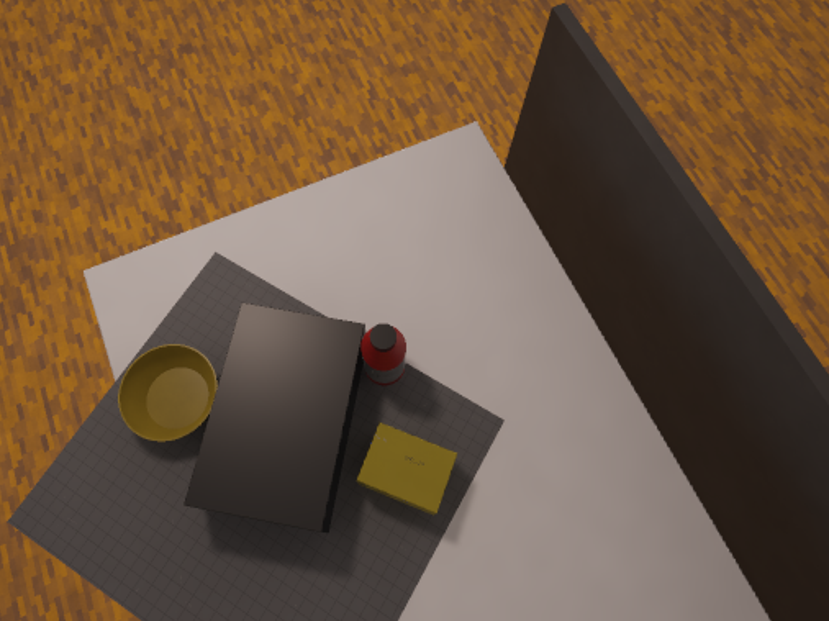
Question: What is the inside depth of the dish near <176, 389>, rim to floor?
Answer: around 0.038 meters

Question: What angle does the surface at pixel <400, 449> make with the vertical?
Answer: around 90°

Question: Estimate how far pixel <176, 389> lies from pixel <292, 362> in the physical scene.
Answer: around 0.179 meters

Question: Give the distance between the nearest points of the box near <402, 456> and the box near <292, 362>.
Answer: around 0.024 meters

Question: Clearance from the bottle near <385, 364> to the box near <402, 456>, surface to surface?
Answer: around 0.056 meters

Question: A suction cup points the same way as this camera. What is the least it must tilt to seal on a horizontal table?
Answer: around 19°

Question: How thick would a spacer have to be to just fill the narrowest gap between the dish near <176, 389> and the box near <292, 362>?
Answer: around 0.011 meters

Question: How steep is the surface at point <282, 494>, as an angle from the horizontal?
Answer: around 0°

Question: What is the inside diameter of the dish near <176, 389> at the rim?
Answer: around 0.116 meters

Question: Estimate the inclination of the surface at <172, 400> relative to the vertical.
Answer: around 90°

